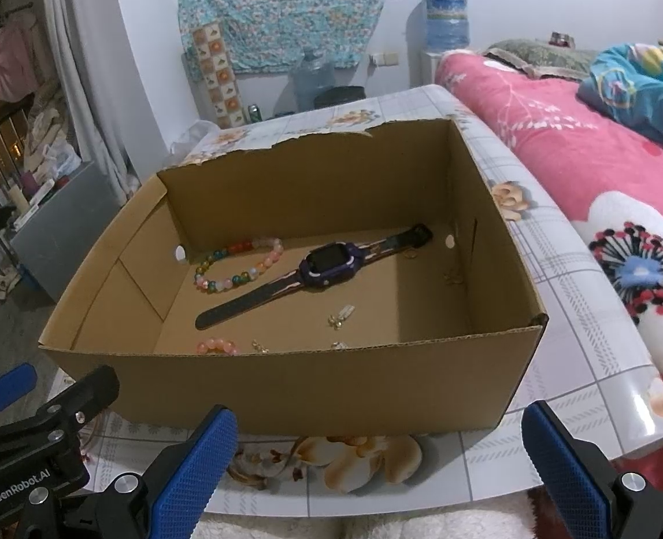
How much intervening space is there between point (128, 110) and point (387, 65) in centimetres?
146.4

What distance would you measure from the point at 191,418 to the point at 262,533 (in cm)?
9.4

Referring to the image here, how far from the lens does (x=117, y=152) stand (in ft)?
5.32

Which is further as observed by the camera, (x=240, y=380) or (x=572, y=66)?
(x=572, y=66)

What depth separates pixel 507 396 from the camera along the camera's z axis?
153mm

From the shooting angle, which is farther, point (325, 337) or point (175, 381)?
point (325, 337)

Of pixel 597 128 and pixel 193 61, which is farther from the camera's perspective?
pixel 193 61

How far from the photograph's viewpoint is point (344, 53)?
70.56 inches

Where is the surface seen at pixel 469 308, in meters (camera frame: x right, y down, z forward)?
(0.103, 0.028, 0.252)

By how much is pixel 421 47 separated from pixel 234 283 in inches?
79.60

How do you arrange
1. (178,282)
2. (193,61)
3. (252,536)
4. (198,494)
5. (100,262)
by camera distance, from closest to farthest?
(198,494), (252,536), (100,262), (178,282), (193,61)

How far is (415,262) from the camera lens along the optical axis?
0.30m

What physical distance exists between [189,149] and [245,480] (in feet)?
5.86

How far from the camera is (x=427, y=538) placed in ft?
0.50

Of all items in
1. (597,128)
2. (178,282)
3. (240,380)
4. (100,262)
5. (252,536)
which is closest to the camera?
(240,380)

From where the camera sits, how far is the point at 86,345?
0.22 metres

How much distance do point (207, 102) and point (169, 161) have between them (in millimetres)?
532

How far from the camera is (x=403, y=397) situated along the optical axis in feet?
0.51

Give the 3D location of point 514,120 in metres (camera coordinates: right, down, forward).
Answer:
(0.265, -0.235, 0.453)

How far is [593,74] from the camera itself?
18.70 inches

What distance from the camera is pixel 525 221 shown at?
0.970ft

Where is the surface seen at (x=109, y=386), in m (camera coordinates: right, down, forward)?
(-0.106, 0.050, 0.136)

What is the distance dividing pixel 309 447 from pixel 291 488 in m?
0.03
